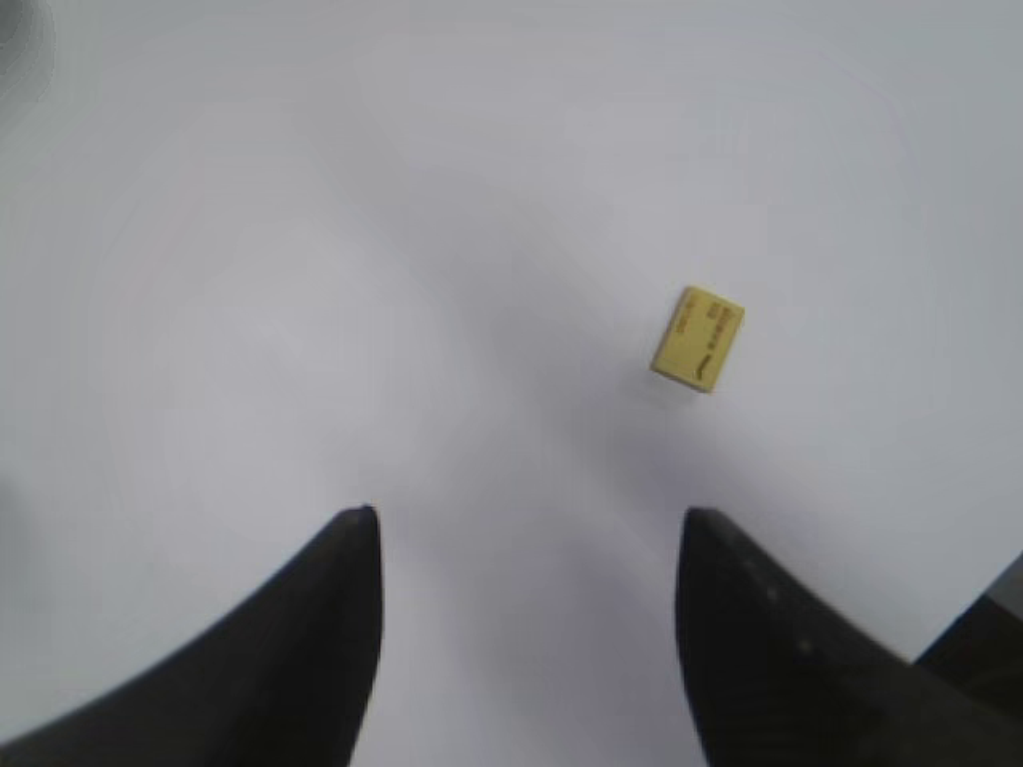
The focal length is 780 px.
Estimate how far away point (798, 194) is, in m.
0.29
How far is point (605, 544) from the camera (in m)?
0.27
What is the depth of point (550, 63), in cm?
29.6
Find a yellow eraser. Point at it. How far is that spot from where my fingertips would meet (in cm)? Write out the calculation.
Where the fingertips would meet: pixel (527, 563), depth ≈ 12.0 cm
Yellow eraser: pixel (705, 323), depth ≈ 27.2 cm
Forward = object depth - fingertip depth = 27.2 - 12.0 = 15.2 cm
Right of the fingertips ≈ 6.5 cm
Down from the fingertips ≈ -4.3 cm
Total distance = √(forward² + right² + down²) = √(15.2² + 6.5² + (-4.3)²) = 17.1 cm
